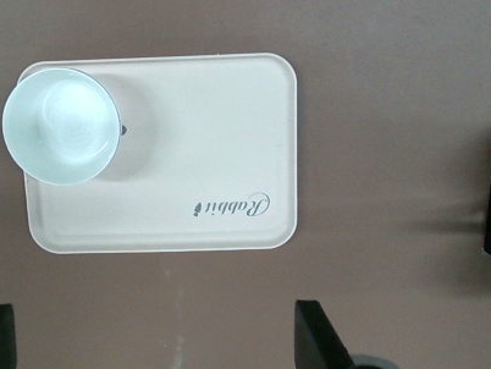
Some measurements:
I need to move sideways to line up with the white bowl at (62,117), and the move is 125 mm left.
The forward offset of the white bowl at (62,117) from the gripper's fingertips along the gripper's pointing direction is 356 mm.
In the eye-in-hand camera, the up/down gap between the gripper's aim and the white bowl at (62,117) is 47 mm up.
